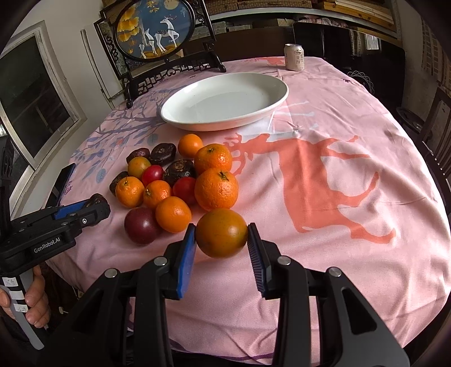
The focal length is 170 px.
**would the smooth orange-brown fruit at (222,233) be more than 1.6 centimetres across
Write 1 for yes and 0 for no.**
1

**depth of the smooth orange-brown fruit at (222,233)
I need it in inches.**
4.1

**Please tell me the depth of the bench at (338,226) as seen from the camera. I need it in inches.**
5.3

